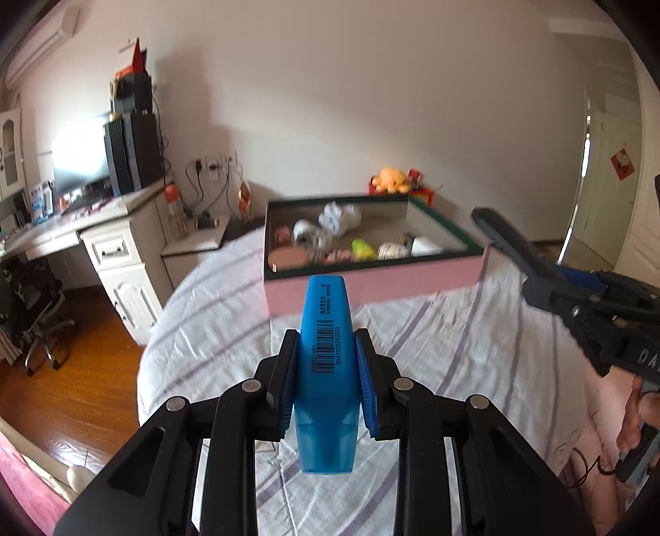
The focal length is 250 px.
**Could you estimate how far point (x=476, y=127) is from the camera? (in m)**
It's roughly 1.295 m from the lens.

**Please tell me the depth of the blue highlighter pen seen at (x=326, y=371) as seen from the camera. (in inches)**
Around 3.8 in.

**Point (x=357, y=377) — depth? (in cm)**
It's roughly 9.5 cm from the lens.

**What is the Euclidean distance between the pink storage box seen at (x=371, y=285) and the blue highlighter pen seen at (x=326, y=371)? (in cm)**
I get 19.0 cm.

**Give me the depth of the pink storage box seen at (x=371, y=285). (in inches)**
The pink storage box seen at (x=371, y=285) sits about 10.9 in away.

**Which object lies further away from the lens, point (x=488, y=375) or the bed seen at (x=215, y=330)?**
That would be the bed seen at (x=215, y=330).

